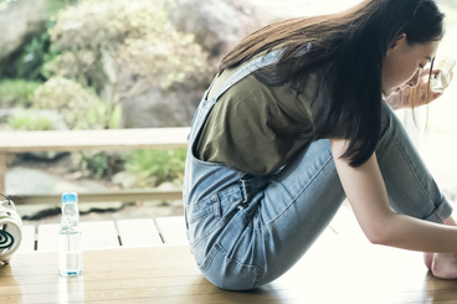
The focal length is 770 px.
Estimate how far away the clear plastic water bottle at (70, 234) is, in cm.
220.3
